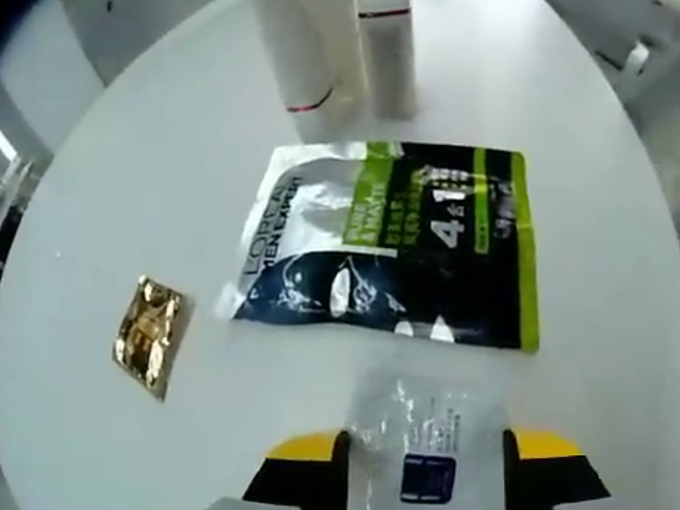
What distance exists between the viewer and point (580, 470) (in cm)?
5.1

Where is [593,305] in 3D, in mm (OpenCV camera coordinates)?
(121, 21, 113)

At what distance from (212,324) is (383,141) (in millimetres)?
148

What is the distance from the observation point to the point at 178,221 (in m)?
0.21

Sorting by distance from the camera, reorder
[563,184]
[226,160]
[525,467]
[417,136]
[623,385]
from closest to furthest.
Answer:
1. [525,467]
2. [623,385]
3. [563,184]
4. [417,136]
5. [226,160]

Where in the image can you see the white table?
(135, 172)

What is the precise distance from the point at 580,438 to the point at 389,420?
0.09 meters

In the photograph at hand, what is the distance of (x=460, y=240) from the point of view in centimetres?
14.3

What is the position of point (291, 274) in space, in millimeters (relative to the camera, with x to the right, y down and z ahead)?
(-24, 9, 156)

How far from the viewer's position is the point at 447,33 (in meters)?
0.27

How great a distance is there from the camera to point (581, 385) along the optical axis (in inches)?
3.90

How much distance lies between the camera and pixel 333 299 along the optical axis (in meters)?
0.14

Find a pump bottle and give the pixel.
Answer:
(386, 27)

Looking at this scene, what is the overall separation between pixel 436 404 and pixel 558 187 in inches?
5.54

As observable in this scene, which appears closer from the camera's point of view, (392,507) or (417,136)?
(392,507)

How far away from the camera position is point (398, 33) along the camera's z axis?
139mm

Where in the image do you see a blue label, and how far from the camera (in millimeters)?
(427, 481), 100 millimeters

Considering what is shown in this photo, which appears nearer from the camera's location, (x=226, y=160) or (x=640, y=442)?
(x=640, y=442)

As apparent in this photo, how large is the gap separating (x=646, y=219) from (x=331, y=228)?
194mm

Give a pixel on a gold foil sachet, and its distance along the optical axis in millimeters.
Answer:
[151,334], 168 millimeters

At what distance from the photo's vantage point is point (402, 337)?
0.13 meters
